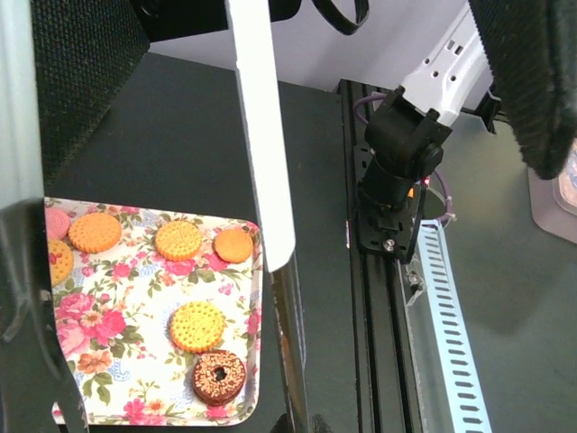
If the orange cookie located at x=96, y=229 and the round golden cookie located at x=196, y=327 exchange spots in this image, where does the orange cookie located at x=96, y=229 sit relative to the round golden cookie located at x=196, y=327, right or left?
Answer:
right
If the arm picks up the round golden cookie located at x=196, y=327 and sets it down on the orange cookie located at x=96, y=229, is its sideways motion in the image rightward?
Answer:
no
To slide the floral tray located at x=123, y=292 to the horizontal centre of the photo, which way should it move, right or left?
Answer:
right
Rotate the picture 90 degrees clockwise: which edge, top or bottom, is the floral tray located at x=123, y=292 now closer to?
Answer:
top
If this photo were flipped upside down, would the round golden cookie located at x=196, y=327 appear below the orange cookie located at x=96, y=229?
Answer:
no
